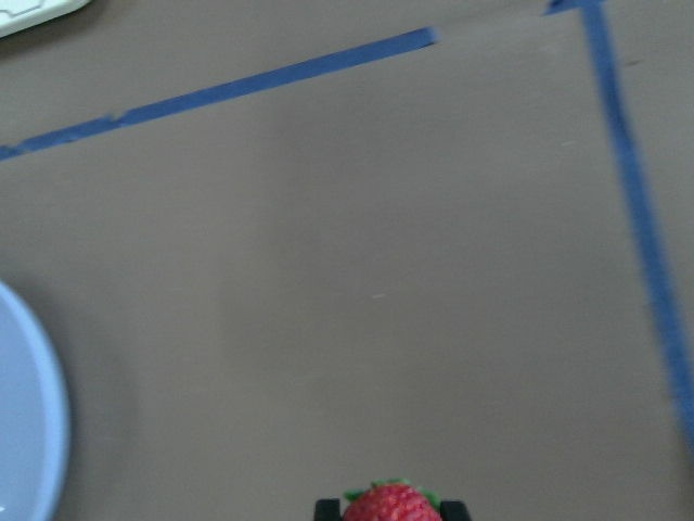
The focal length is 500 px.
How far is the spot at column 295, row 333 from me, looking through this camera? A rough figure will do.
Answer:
256 mm
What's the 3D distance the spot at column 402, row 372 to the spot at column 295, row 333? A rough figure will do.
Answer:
58 mm
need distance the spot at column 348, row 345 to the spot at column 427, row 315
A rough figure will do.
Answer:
42 mm
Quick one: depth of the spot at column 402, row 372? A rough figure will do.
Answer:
239 mm
